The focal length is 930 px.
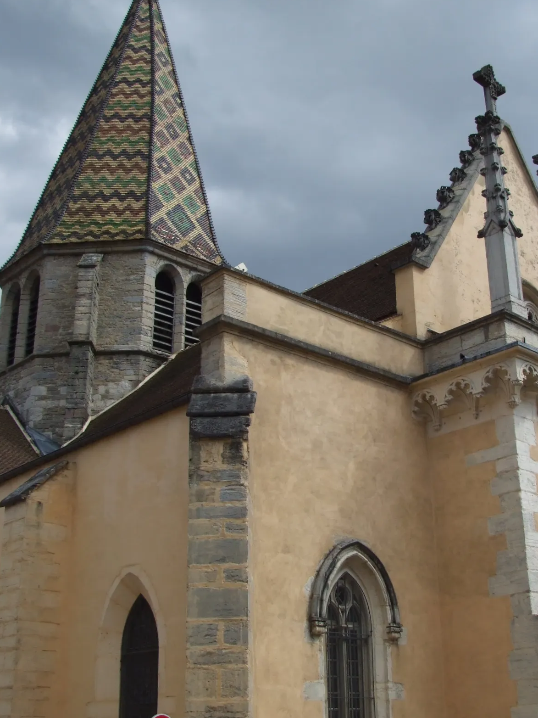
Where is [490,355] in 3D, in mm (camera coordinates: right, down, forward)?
(2866, -44, 11915)

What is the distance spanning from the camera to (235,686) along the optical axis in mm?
9019

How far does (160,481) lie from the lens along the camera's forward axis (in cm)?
1142

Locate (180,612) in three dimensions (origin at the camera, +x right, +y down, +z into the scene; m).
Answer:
(-0.99, 2.84, 10.46)

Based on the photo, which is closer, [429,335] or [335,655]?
[335,655]

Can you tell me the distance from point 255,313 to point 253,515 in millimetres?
2513

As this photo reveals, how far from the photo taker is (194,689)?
29.9 feet

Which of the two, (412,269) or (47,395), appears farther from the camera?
(47,395)

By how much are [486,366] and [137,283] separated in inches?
438

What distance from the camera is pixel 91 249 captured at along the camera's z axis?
71.7ft

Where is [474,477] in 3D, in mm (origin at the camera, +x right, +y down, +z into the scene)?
(2680, 1540, 12024)

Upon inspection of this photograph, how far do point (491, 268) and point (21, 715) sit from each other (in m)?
8.55

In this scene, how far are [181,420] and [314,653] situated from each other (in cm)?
312

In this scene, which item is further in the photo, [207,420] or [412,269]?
[412,269]

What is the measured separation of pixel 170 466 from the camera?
37.1ft

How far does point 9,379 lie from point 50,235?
355cm

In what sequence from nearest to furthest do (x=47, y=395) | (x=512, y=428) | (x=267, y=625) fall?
1. (x=267, y=625)
2. (x=512, y=428)
3. (x=47, y=395)

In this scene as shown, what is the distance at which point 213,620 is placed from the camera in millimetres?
9242

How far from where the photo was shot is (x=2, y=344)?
75.0ft

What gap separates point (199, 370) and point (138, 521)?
2.45 m

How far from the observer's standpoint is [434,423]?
12.7 m

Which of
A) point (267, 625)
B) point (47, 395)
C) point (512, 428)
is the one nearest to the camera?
point (267, 625)

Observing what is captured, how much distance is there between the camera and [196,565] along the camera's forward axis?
9.50 metres
